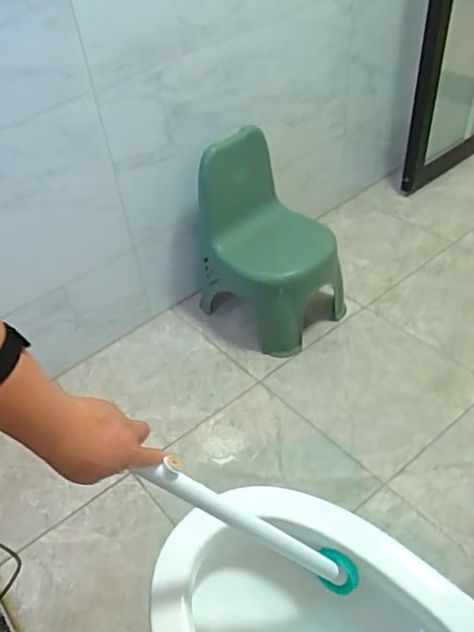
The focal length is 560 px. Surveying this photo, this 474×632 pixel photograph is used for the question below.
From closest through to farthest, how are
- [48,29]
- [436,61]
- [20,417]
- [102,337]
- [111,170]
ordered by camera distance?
1. [20,417]
2. [48,29]
3. [111,170]
4. [102,337]
5. [436,61]

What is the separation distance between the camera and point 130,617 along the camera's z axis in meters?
0.996

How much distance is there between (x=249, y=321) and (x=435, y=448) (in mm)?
564

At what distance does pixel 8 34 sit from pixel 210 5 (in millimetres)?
439

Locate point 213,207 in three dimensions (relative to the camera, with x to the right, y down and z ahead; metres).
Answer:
(-0.067, -0.288, 1.521)

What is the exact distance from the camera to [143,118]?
1277 mm

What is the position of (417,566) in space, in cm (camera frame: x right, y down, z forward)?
(22.6, 31.6, 69.4)

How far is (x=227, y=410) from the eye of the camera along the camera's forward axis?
1316 millimetres

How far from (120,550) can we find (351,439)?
23.00 inches

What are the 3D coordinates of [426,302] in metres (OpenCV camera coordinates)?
(0.524, -0.031, 1.597)

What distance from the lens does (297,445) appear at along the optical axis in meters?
1.258

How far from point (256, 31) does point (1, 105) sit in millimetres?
594

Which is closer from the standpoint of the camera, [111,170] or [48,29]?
[48,29]

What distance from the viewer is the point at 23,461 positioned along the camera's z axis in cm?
129.8

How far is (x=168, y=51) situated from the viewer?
1230 millimetres

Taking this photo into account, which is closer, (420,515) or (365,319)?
(420,515)

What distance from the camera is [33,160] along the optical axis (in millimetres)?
1152

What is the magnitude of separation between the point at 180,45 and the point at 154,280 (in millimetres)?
582

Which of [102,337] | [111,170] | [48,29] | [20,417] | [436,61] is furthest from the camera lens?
[436,61]

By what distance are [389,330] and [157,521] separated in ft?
2.576

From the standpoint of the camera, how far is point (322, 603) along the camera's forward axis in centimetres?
76.0

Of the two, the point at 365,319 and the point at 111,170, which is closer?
the point at 111,170

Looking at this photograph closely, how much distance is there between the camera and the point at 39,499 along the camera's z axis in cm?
121.7
